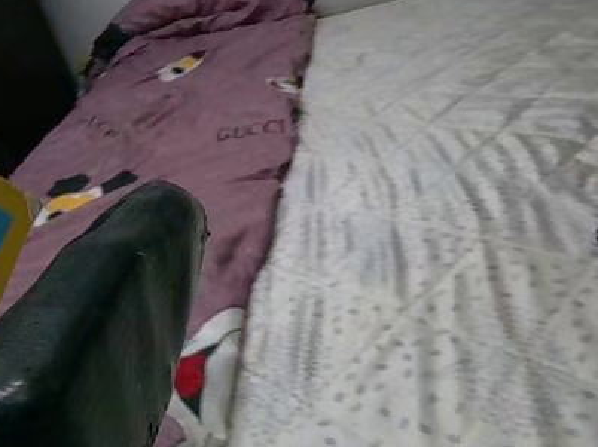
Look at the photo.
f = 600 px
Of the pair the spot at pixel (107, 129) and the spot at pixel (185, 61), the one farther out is the spot at pixel (185, 61).
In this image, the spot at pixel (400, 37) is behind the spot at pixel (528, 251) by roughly 23.4 inches.
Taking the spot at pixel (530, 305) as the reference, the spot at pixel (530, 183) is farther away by 5.1 inches.
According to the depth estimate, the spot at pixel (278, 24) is 47.7 inches from the camera.
